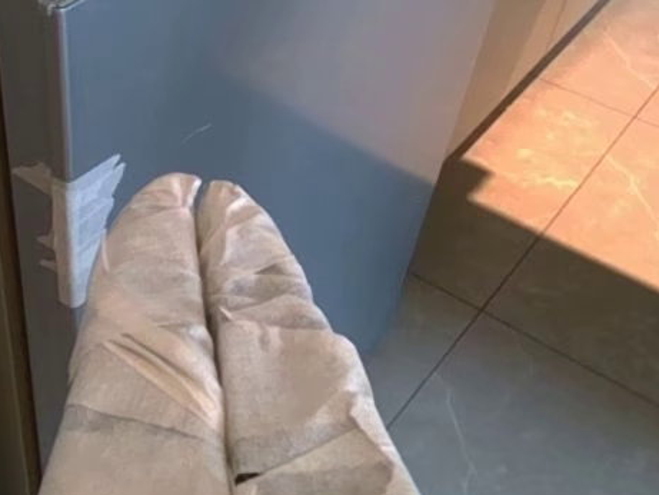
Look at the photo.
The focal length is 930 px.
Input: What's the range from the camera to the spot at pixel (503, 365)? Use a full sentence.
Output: From the lens, the spot at pixel (503, 365) is about 1.319 metres away.
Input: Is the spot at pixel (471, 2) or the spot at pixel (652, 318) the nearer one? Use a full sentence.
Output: Between the spot at pixel (471, 2) and the spot at pixel (652, 318), the lens is nearest to the spot at pixel (471, 2).
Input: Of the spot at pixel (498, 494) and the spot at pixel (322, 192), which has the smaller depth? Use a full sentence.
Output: Out of the spot at pixel (498, 494) and the spot at pixel (322, 192), closest to the camera is the spot at pixel (322, 192).
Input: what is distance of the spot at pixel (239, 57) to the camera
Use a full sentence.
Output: The scene depth at the spot at pixel (239, 57) is 0.529 metres.
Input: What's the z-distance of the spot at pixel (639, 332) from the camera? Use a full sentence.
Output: Measured from the camera, the spot at pixel (639, 332) is 1.405 metres away.
